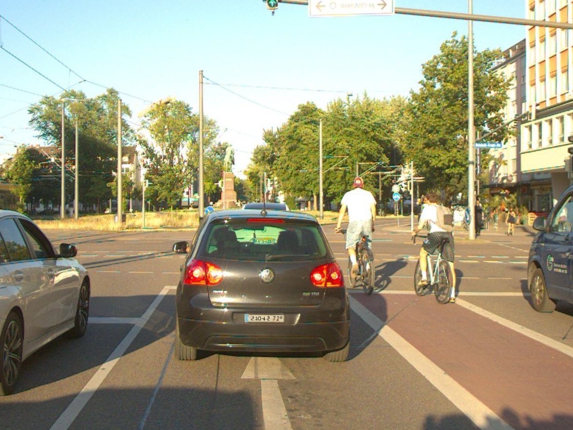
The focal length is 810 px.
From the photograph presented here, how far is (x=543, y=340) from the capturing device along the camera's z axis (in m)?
9.63

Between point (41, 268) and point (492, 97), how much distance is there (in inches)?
2303

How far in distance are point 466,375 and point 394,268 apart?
11793mm

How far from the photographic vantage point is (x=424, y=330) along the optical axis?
1020cm

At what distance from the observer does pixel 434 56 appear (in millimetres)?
61020

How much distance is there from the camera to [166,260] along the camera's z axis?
2057cm

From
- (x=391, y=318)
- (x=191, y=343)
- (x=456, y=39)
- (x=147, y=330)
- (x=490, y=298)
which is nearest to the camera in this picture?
(x=191, y=343)

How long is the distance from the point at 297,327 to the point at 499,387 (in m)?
1.81

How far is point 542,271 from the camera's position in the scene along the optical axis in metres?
12.6

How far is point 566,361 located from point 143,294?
7073 millimetres

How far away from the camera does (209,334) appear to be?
7241mm

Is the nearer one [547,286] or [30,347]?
[30,347]

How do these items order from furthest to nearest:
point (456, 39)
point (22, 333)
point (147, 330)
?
point (456, 39)
point (147, 330)
point (22, 333)

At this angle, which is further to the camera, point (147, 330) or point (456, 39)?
point (456, 39)

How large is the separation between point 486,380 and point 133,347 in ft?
11.9

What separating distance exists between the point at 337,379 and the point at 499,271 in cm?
1247

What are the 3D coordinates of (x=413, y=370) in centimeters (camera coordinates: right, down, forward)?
(122, 142, 783)

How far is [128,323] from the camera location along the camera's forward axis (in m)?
10.2

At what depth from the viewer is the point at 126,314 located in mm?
11027

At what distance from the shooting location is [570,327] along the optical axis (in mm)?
10870

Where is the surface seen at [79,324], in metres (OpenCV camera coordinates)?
(-2.32, 1.17, 8.99)

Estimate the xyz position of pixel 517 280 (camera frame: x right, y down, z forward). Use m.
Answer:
(4.81, 1.29, 17.00)
